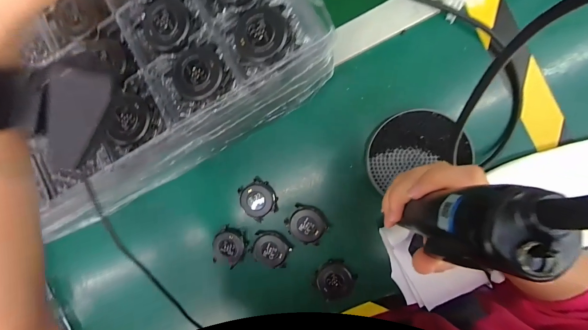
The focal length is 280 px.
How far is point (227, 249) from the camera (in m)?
0.369
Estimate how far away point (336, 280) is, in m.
0.352
